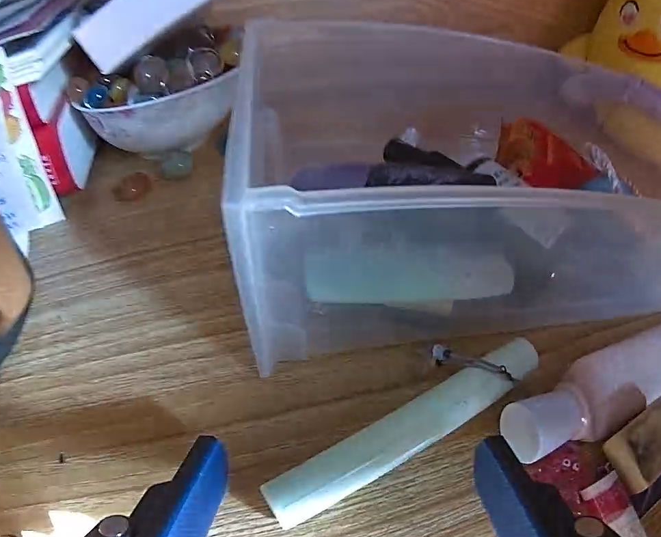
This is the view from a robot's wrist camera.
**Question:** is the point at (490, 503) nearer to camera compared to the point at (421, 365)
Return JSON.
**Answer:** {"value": true}

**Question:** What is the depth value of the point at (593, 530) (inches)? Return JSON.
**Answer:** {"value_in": 2.3}

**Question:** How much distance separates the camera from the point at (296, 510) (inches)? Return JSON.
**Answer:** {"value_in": 4.1}

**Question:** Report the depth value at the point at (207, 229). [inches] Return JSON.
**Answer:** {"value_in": 7.7}

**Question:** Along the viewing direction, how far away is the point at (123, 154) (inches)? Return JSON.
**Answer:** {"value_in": 9.5}

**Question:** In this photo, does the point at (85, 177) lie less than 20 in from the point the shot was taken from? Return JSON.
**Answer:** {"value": true}

